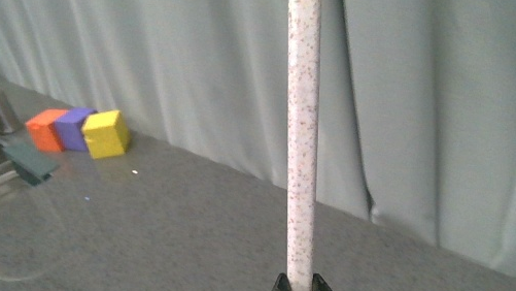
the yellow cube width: 7.5 centimetres
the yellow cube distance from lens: 74.0 centimetres
